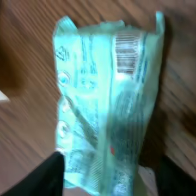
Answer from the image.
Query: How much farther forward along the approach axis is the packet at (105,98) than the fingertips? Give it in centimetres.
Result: Roughly 2.0 cm.
